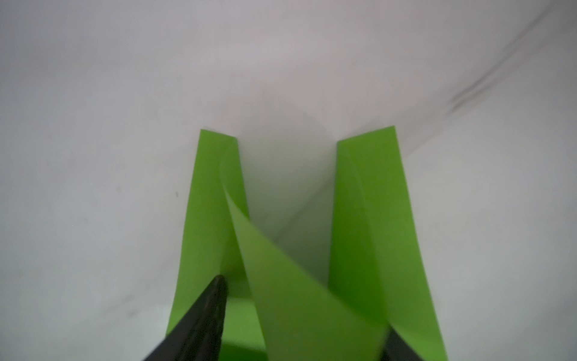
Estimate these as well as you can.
Compared with the jaws, the paper at [389, 298] is off to the right.
Relative to where the jaws point in the wrist view, the paper at [389, 298] is 0.7 cm down.
